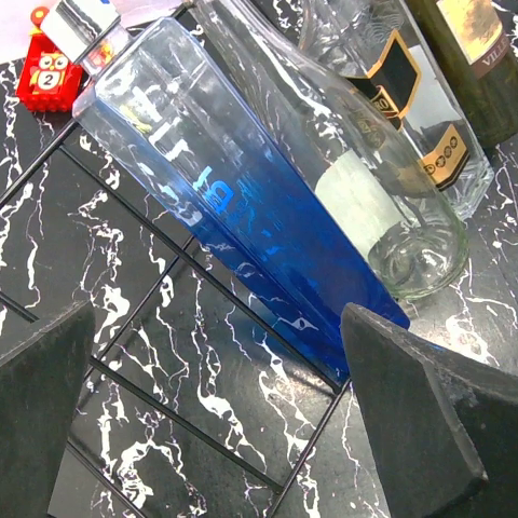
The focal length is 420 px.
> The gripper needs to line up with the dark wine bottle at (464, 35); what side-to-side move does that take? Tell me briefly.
Just about 192 mm to the right.
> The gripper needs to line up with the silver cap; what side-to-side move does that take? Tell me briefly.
Just about 66 mm to the left.
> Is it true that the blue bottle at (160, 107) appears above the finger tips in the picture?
Yes.
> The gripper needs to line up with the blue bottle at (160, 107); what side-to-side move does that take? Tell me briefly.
Just about 29 mm to the left.
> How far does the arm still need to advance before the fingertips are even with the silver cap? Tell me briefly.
Around 126 mm to go.
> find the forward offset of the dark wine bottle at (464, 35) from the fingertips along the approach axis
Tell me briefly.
Looks like 269 mm.
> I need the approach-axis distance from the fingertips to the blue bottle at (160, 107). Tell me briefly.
About 108 mm.
